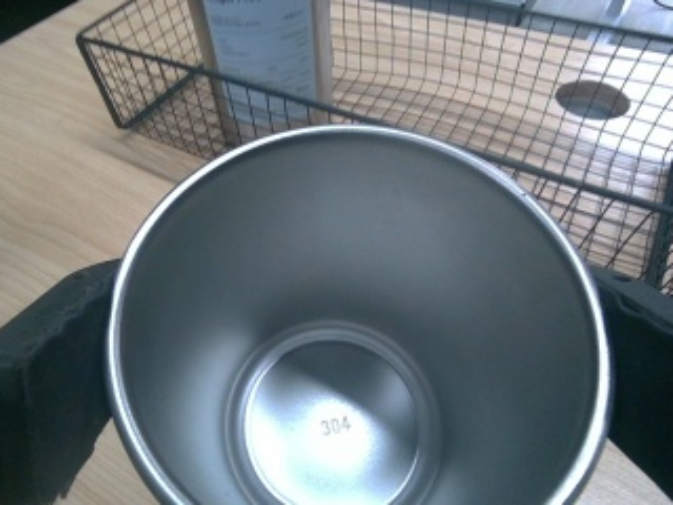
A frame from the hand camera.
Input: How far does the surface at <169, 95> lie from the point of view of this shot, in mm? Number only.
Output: 373
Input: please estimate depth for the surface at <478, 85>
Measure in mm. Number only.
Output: 375
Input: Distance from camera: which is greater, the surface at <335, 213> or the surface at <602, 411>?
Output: surface at <335, 213>
